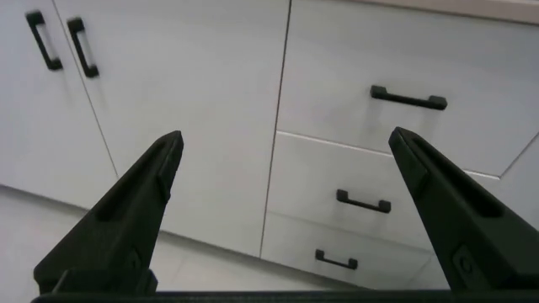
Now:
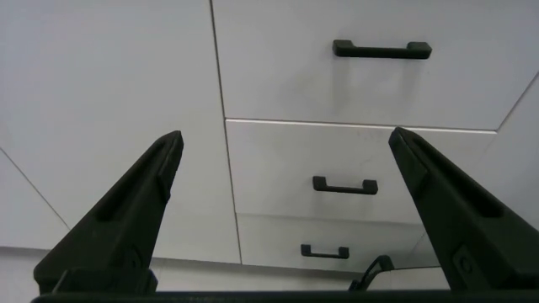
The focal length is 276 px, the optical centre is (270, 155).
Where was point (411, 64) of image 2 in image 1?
[430, 112]
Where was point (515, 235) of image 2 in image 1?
on the gripper
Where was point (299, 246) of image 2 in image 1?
[314, 250]
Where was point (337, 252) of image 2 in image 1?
[347, 262]
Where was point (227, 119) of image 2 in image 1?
[278, 130]
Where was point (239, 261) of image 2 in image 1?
[258, 254]
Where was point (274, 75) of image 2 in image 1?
[321, 104]
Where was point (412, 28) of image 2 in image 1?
[434, 85]
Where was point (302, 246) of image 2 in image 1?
[317, 250]
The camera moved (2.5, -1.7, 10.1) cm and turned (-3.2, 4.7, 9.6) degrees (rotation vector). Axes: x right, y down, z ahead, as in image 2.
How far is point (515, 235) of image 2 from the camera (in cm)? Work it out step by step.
Same point in image 1: it moves with the camera, so can't triangulate
Depth by eye ≈ 7.3 cm
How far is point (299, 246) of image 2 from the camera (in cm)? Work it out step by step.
Same point in image 1: (314, 250)
Lens distortion: small
With the camera's turn undone = (314, 250) rotated by (3.2, -4.7, -9.6) degrees = (304, 226)
Disparity in y = 226 - 246 = -20 px
Pixels from centre = 226 - 155 = 71 px
Depth = (focal length · move down - pixels from centre · move ahead) / disparity = (276 · (-1.7) - 71 · 10.1) / (-20) = (-469.2 - 717.1) / (-20) = -1186.3 / (-20) = 59.3 cm
